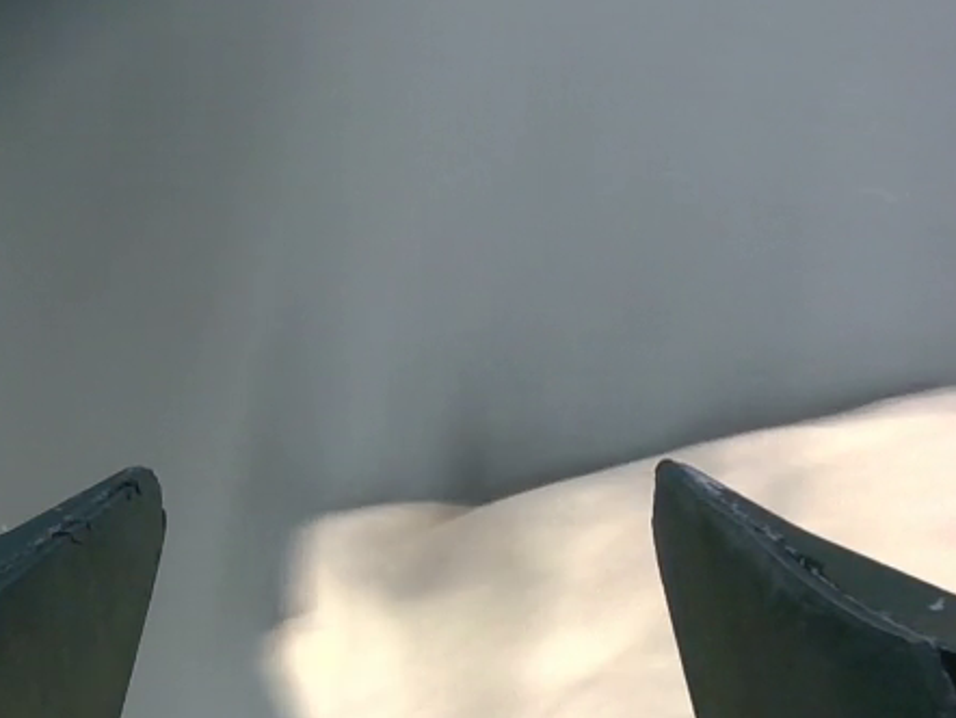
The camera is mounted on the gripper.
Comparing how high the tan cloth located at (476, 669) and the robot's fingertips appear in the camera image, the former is lower.
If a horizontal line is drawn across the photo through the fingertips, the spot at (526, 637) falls below it.
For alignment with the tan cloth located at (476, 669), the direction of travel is right.
